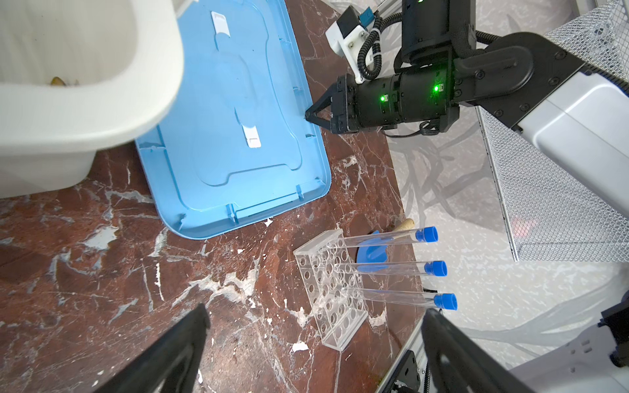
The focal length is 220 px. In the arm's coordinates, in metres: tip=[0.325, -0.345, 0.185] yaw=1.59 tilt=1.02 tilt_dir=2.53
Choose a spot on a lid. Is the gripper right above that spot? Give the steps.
Lid: pixel (234, 159)
Going straight down, the gripper lands at: (185, 292)
Error right in the picture ≈ 0.030 m
Error up in the picture ≈ 0.138 m
Picture right, in the arm's axes = (cos(yaw), sin(yaw)) = (cos(1.59), sin(1.59)) = (-0.019, 1.000)
Picture up, in the arm's axes = (-sin(yaw), cos(yaw)) = (-1.000, -0.019)
Move = error right × picture right + error up × picture up = 0.030 × (-0.019, 1.000) + 0.138 × (-1.000, -0.019) = (-0.139, 0.027) m
Target = tip + move = (0.325, -0.345) + (-0.139, 0.027) = (0.186, -0.318) m
Distance to move = √((-0.139)² + 0.027²) = 0.142 m
Lined up (within 0.02 m)? 0.142 ≥ 0.02, so no
